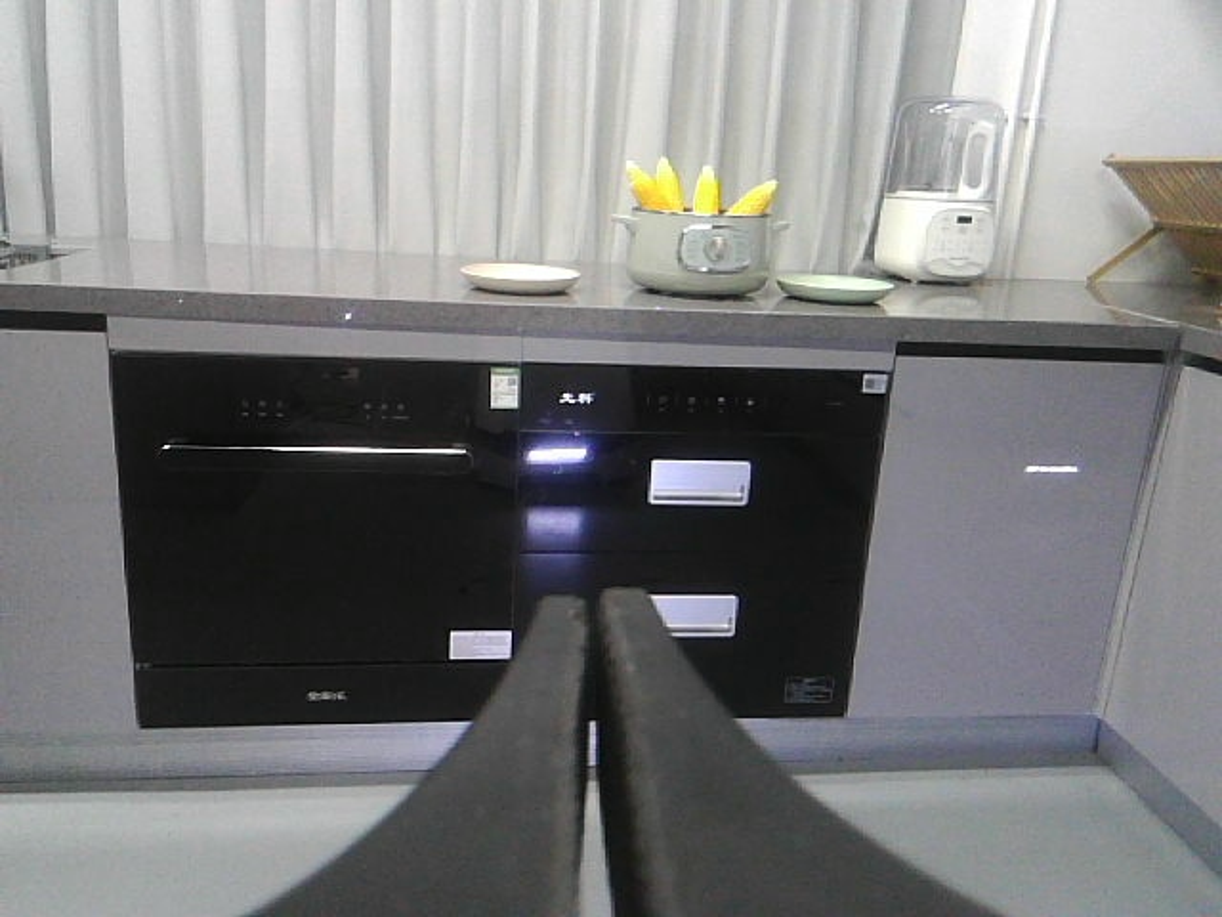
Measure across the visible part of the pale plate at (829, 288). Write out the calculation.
Actual size ≈ 17.6 cm
Opposite edges: (779, 286), (888, 291)
Size in the image = √((888 − 779)² + (291 − 286)²) = 109 px
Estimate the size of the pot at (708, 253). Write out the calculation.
Actual size ≈ 23.2 cm
Opposite edges: (629, 250), (770, 256)
Size in the image = √((770 − 629)² + (256 − 250)²) = 141 px
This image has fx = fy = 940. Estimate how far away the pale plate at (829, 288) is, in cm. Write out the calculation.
Distance = focal length × actual size ÷ size in the image = 940 × 17.6 ÷ 109 = 151.8 cm
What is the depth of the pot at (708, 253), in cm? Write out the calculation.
Distance = focal length × actual size ÷ size in the image = 940 × 23.2 ÷ 141 = 154.7 cm
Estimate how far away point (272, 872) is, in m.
1.377
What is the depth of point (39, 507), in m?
1.387
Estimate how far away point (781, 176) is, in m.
2.034
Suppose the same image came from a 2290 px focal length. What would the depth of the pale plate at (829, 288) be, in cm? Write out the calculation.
Distance = focal length × actual size ÷ size in the image = 2290 × 17.6 ÷ 109 = 369.8 cm
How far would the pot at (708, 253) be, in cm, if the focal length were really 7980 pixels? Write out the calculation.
Distance = focal length × actual size ÷ size in the image = 7980 × 23.2 ÷ 141 = 1313.0 cm
